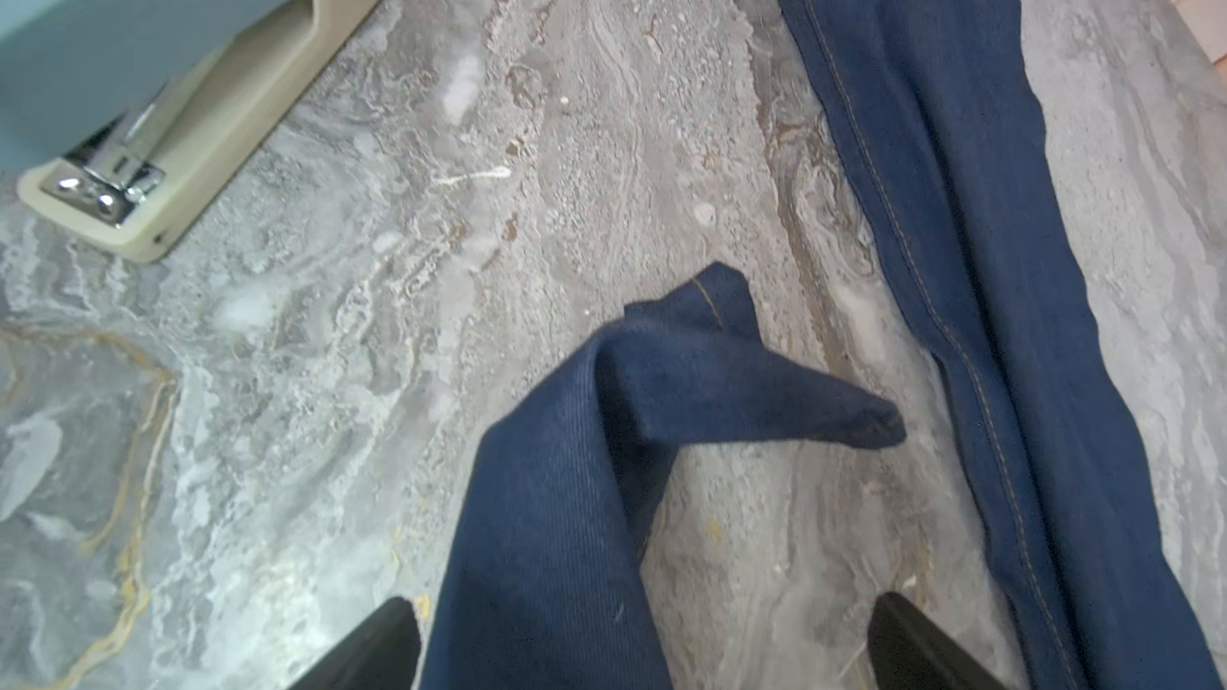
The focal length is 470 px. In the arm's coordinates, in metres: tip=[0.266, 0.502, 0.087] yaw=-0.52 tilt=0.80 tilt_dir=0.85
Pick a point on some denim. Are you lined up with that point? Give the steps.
Denim: pixel (902, 17)
Where the gripper would land, going straight down: (611, 581)
Gap right in the image ~ 0.141 m
Gap up in the image ~ 0.247 m
Image right, in the arm's axes = (cos(yaw), sin(yaw)) = (cos(-0.52), sin(-0.52)) = (0.868, -0.497)
Image up, in the arm's axes = (-sin(yaw), cos(yaw)) = (0.497, 0.868)
Move = gap right * image right + gap up * image up = 0.141 * (0.868, -0.497) + 0.247 * (0.497, 0.868) = (0.245, 0.144) m
New position = tip + move = (0.266, 0.502) + (0.245, 0.144) = (0.511, 0.646) m
Distance to move = sqrt(0.245**2 + 0.144**2) = 0.284 m
Lined up (within 0.02 m)? 0.284 >= 0.02, so no
